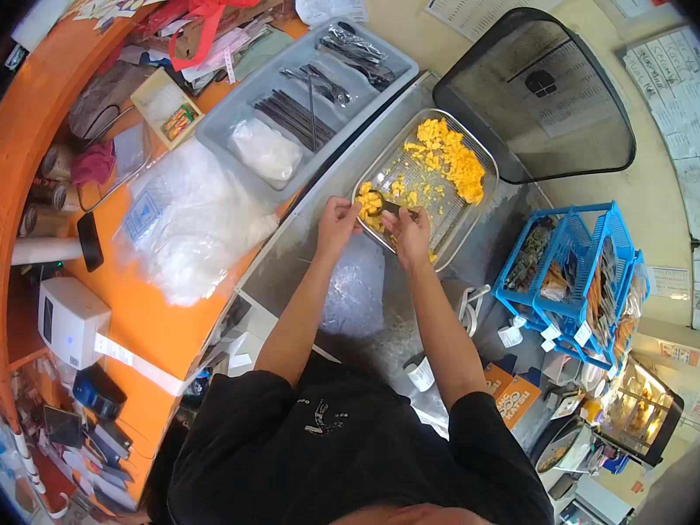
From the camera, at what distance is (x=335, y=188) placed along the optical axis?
59.6cm

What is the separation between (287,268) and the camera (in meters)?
0.592

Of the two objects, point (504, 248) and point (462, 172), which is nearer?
point (462, 172)

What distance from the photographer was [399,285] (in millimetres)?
678

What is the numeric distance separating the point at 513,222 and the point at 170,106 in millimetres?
988

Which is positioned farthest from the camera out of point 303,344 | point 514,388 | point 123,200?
point 514,388

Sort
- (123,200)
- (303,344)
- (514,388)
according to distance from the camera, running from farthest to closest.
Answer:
1. (514,388)
2. (123,200)
3. (303,344)

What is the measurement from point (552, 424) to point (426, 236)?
1.166 meters

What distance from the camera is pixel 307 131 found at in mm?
565

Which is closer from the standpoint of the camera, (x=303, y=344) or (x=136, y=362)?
(x=303, y=344)

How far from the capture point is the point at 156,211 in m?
0.489

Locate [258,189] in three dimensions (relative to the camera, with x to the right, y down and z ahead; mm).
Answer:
(-206, -165, 566)

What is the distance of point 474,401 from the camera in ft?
1.101

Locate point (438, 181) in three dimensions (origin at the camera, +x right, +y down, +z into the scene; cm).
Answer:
(22.4, -20.4, 63.5)

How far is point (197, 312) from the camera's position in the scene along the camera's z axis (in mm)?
569

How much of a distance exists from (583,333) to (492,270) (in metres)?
0.347

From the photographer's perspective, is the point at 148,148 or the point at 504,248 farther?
the point at 504,248

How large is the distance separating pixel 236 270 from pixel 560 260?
2.689 ft

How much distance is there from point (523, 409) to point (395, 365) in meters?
0.397

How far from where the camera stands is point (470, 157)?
60.8cm

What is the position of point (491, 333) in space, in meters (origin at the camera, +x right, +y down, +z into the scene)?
(0.423, 0.211, 0.706)

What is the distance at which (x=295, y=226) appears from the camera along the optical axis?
0.585 metres

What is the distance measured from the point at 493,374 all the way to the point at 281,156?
745 millimetres
